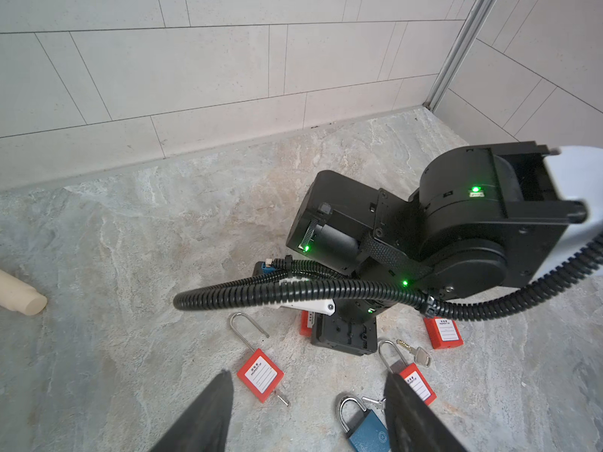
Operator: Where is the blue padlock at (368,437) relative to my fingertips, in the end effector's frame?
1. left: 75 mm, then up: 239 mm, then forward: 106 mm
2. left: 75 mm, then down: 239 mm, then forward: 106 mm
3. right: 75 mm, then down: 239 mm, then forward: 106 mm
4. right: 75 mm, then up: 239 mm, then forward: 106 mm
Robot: 3.
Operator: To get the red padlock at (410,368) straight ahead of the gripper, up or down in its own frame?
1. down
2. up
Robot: 1.
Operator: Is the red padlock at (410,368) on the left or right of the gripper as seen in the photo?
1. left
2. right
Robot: 2.
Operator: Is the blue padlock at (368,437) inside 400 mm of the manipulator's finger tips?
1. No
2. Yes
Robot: 2.
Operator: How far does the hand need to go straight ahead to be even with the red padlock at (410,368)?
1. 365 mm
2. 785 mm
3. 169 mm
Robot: 3.
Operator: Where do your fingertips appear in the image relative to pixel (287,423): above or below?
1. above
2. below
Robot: 1.
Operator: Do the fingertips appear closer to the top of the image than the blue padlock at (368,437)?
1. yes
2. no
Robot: 1.
